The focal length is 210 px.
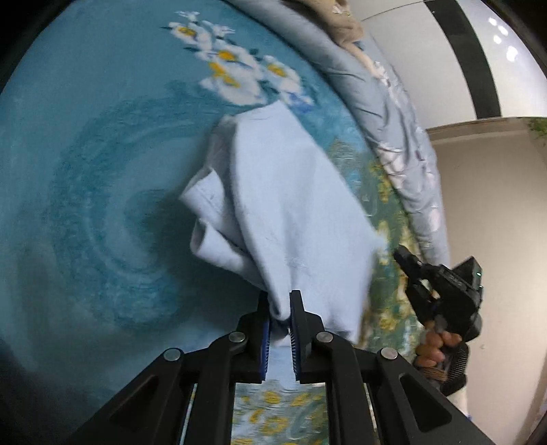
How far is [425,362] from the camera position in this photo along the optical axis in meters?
0.179

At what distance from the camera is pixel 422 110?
1.116m

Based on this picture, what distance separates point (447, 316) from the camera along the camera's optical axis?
0.178 metres

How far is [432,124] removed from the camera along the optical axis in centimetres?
117.0

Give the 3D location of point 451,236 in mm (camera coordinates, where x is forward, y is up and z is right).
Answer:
(1486, 41, 1652)

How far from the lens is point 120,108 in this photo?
0.115 metres

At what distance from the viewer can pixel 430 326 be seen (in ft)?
0.646

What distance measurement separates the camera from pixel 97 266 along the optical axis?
0.109m

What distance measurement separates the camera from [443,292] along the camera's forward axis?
7.32 inches

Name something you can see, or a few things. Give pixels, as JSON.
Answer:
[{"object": "pale blue garment", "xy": [291, 205]}, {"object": "teal flowered blanket", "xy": [85, 171]}]
